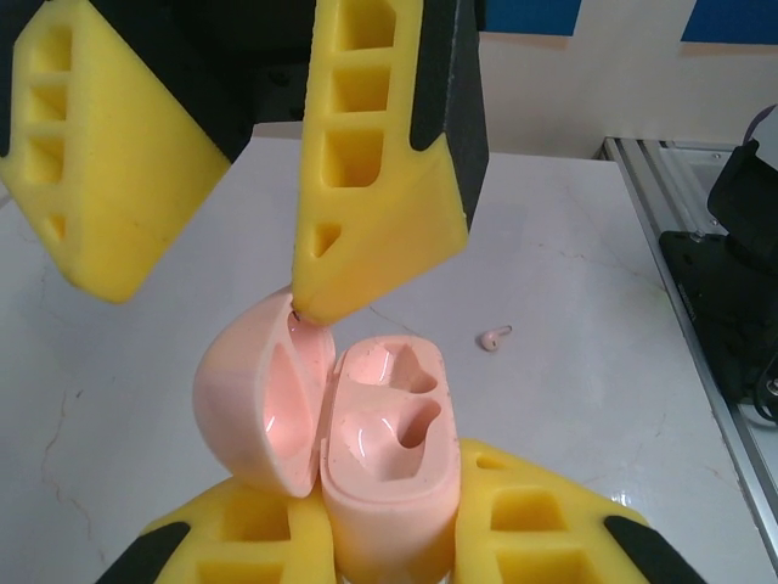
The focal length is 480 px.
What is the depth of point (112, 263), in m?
0.106
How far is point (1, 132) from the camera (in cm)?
10.5
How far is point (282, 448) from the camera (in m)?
0.064
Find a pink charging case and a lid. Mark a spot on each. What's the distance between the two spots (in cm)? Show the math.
Pink charging case: pixel (282, 414), depth ≈ 6.7 cm
Lid: pixel (263, 374), depth ≈ 6.3 cm
Gap in the image plane ≈ 0.7 cm
Depth gap = 6.7 - 6.3 = 0.4 cm
Total distance = √(gap in the image plane² + depth gap²) = √(0.7² + 0.4²) = 0.8 cm
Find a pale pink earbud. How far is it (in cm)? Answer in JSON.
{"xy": [490, 341], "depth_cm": 39.1}
